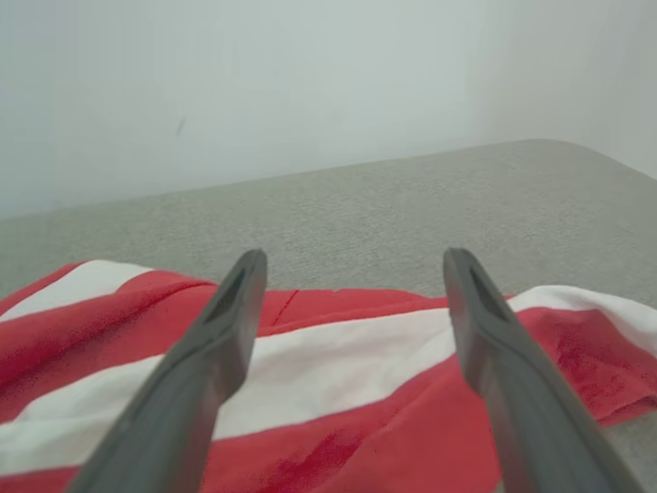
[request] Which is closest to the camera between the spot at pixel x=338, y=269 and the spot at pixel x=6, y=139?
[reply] the spot at pixel x=338, y=269
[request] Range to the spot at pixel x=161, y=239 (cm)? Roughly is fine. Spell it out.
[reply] twenty-eight centimetres
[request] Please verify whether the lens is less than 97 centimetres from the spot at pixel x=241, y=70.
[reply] yes
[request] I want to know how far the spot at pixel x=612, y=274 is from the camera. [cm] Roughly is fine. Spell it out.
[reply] thirty-one centimetres
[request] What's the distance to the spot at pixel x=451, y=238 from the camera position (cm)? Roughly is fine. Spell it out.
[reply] thirty-one centimetres
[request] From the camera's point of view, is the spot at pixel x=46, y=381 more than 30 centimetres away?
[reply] no
